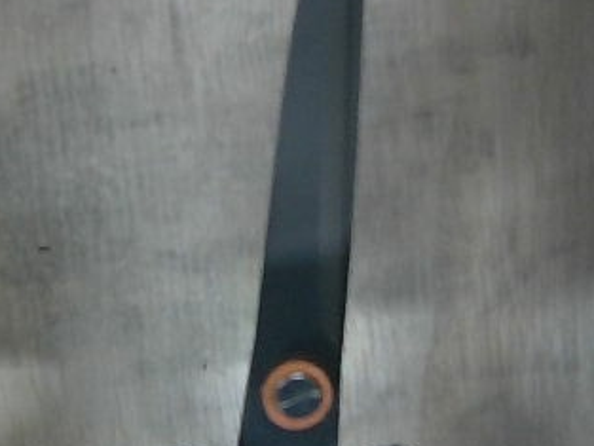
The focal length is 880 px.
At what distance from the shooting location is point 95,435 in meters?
0.177

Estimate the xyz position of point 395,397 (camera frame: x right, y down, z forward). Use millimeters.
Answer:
(20, 36, 182)

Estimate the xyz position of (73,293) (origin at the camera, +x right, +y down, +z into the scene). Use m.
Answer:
(-0.045, 0.014, 0.173)

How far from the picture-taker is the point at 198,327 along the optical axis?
0.583ft

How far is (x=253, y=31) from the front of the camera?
17.1 cm

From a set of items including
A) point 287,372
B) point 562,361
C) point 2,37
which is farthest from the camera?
point 562,361

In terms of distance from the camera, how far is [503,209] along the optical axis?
0.180m

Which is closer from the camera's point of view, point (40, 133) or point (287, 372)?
point (287, 372)

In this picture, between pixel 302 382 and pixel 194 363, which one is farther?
pixel 194 363

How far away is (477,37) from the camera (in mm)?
174

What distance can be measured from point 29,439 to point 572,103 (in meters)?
0.128

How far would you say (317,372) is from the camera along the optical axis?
12.7 cm

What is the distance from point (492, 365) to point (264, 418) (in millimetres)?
72

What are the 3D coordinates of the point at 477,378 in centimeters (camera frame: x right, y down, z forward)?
(3.7, 3.2, 18.5)

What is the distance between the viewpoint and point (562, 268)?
0.183 m

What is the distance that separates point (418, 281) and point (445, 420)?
1.18 inches

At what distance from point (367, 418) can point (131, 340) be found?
0.051 metres

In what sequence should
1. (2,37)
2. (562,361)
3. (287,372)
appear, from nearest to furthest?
(287,372) → (2,37) → (562,361)

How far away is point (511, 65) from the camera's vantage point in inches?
6.92

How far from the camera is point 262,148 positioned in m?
0.174

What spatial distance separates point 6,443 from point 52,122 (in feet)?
0.216

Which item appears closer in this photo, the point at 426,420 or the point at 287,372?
the point at 287,372

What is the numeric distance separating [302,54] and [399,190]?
5.5 cm
